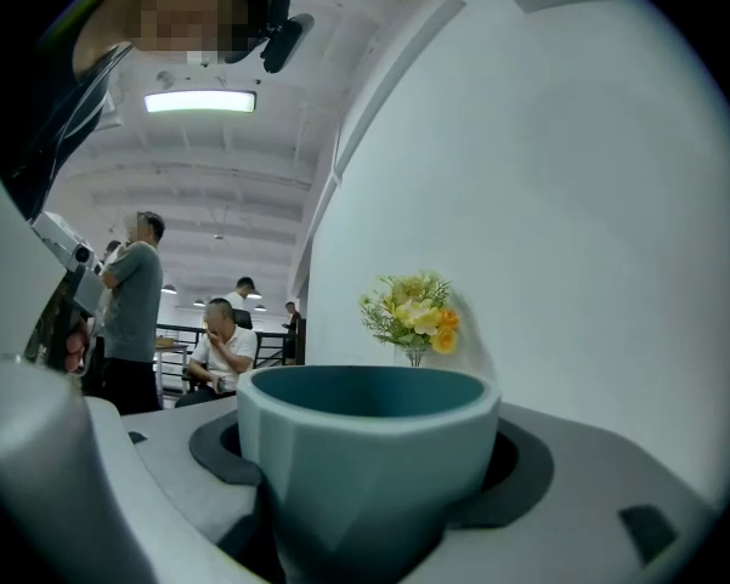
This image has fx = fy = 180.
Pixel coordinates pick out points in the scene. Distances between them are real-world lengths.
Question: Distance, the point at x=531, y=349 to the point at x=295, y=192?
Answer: ~152.8 in

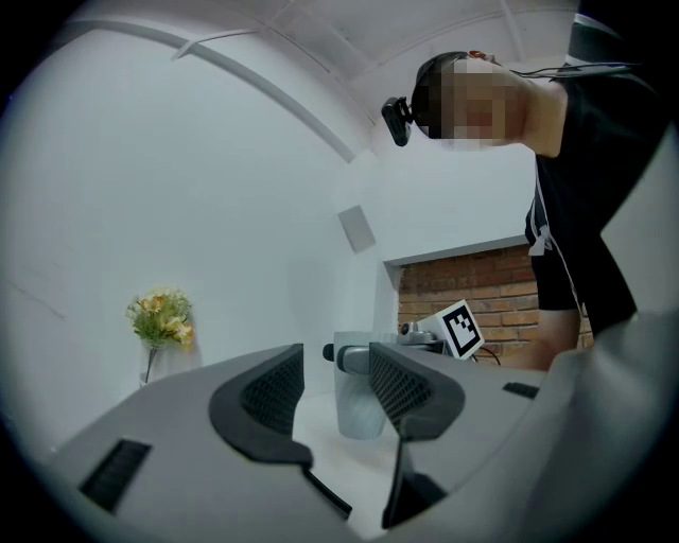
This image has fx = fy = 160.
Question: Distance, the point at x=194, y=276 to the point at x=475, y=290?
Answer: ~40.1 in

